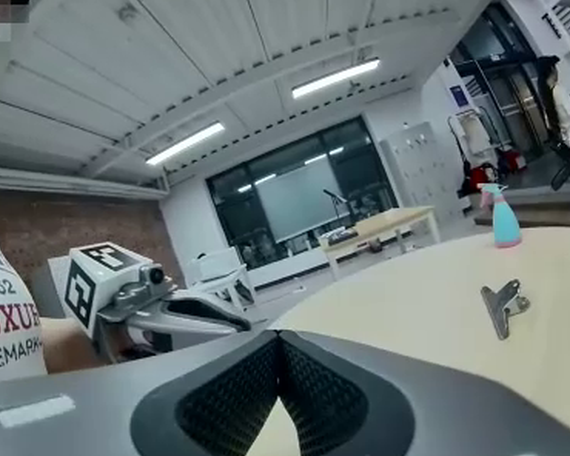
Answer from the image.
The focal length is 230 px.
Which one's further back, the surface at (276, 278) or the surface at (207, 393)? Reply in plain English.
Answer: Checking the surface at (276, 278) against the surface at (207, 393), the farther from the camera turns out to be the surface at (276, 278).
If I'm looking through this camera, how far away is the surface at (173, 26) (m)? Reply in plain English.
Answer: From where the picture was taken, the surface at (173, 26) is about 1.35 metres away.
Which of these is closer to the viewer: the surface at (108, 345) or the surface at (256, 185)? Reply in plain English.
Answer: Of the surface at (256, 185) and the surface at (108, 345), the one nearer the lens is the surface at (108, 345).
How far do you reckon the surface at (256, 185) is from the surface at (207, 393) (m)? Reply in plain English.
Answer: In the real scene, the surface at (256, 185) and the surface at (207, 393) are separated by 4.25 metres, point to point.
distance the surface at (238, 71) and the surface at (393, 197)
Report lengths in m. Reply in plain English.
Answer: A string stretched from the surface at (238, 71) to the surface at (393, 197) would measure 3.30 metres.
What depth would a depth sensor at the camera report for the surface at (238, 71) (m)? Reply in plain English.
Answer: In camera coordinates, the surface at (238, 71) has a depth of 2.22 metres.
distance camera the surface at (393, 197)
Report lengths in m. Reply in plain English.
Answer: Looking through the camera, the surface at (393, 197) is about 4.00 metres away.
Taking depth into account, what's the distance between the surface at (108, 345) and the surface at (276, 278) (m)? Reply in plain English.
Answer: The real-world distance between the surface at (108, 345) and the surface at (276, 278) is approximately 4.22 metres.
